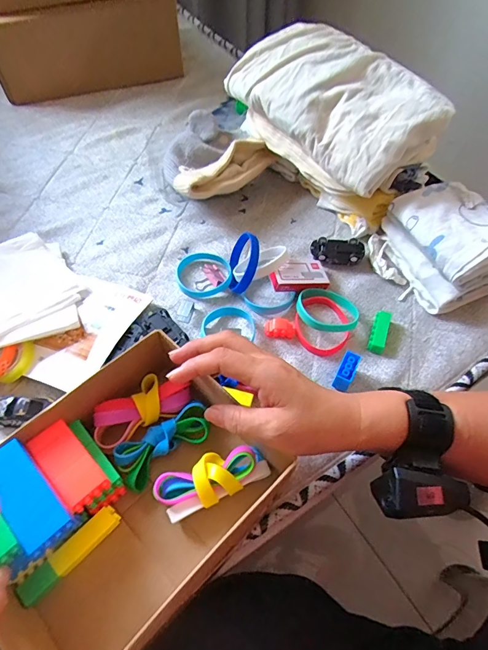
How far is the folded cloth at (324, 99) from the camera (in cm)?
49.4
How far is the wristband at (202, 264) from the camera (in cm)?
49.0
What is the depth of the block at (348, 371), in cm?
41.7
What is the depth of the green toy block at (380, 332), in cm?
45.1
